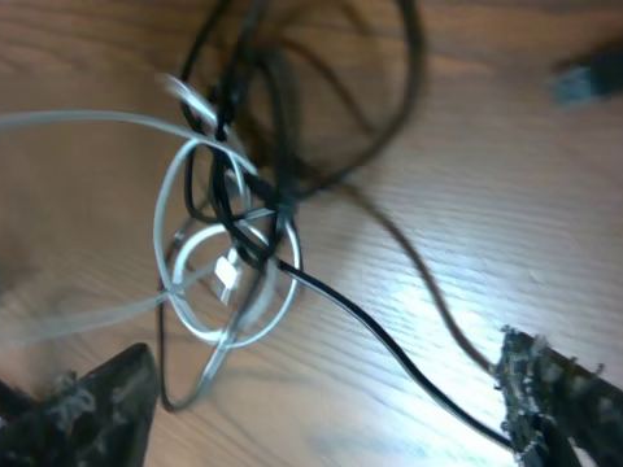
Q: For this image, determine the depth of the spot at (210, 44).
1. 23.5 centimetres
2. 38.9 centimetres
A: 1
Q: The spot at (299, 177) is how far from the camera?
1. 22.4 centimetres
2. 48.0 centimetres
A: 1
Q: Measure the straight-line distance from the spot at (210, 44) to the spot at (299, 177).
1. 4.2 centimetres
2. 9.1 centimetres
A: 2
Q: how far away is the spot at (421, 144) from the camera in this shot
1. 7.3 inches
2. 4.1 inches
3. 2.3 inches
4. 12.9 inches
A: 1
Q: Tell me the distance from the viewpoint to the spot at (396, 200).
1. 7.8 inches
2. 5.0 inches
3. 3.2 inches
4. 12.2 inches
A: 1
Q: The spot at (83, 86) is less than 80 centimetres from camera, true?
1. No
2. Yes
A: 2
